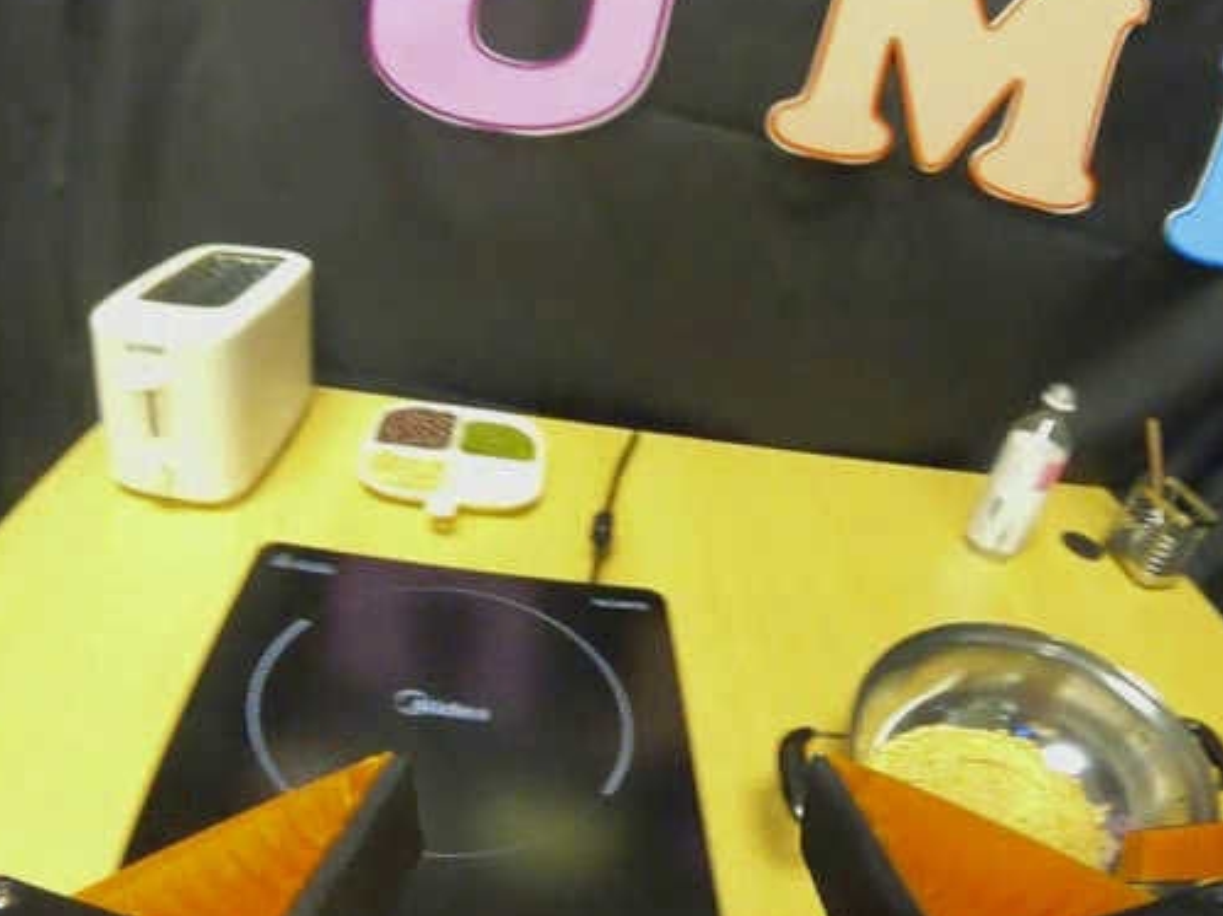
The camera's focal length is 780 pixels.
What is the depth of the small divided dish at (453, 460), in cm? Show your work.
Actual size ≈ 16.2 cm
Opposite edges: (360, 456), (546, 469)
Apparent size = √((546 − 360)² + (469 − 456)²) = 186 px
Distance from the camera = focal length × actual size / apparent size = 780 × 16.2 / 186 = 67.9 cm
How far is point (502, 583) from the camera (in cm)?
47.5
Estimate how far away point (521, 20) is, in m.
0.583
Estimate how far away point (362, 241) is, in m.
0.688
